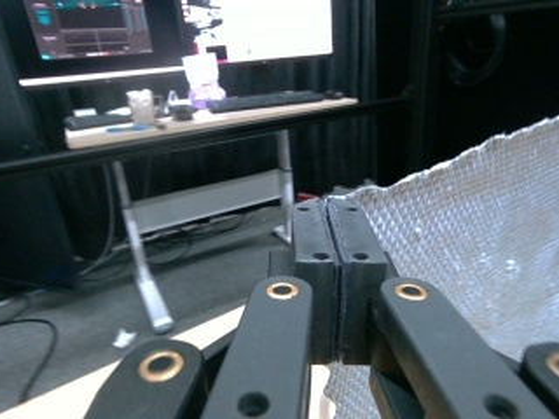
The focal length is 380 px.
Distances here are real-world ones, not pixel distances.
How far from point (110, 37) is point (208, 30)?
0.357 meters

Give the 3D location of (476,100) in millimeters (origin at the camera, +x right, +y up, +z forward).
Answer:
(685, 380, 1300)

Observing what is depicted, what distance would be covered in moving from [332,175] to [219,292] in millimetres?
1171

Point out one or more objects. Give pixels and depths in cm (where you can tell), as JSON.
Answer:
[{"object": "cloth", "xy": [528, 236], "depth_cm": 18.9}, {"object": "desk", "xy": [252, 114]}]

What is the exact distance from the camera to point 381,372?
7.3 centimetres

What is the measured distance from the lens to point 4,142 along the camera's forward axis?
1258 mm

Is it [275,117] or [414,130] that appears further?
[414,130]

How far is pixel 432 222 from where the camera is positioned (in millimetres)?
164

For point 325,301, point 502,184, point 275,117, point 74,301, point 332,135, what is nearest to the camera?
point 325,301

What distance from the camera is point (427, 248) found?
0.165 m

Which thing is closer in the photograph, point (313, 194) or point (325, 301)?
point (325, 301)

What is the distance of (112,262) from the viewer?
1.841m

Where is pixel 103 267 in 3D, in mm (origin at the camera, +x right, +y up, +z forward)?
(-844, -282, 1836)

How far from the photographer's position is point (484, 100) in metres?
1.276

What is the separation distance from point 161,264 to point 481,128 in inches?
58.07

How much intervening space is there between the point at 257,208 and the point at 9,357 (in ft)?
4.506

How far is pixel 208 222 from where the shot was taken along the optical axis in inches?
85.56

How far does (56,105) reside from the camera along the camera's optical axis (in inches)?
63.65
